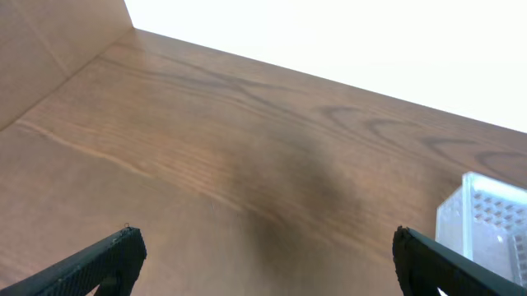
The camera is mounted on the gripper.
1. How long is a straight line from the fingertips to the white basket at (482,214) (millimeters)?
436 millimetres
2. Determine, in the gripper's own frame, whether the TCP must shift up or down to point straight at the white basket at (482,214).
down
